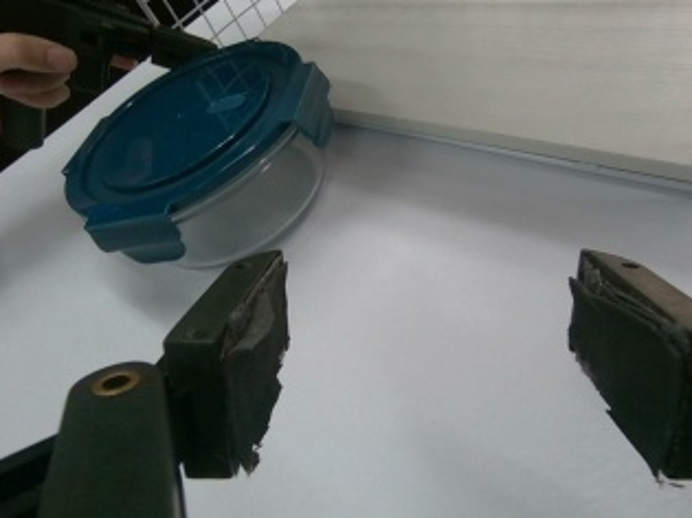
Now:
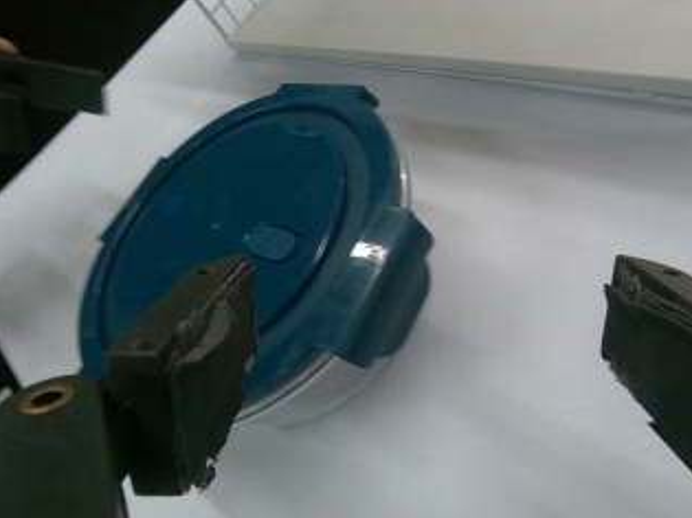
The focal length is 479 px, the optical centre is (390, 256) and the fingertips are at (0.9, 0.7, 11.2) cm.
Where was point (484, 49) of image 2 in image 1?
[450, 115]
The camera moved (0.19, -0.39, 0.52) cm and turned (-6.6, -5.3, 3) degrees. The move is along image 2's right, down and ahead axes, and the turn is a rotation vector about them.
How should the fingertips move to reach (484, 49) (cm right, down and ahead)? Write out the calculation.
Same point in image 1: (450, 115)
Lens distortion: small
Without the rotation = (450, 115) rotated by (6.6, 5.3, -3) degrees = (490, 45)
Parallax in x = 490 - 484 = 6 px, too small to triangulate
Estimated depth: about 25.6 cm
Right of the camera = (x - centre x) * depth / focal length = (484 - 390) * 25.6 / 479 = 5.0 cm
Down from the camera = (y - centre y) * depth / focal length = (49 - 256) * 25.6 / 479 = -11.1 cm
From the fingertips = (right, down, depth) - fingertips = (5.0, -11.1, 25.6) - (0.9, 0.7, 11.2) = (4.1, -11.8, 14.4) cm
Between the fingers? no
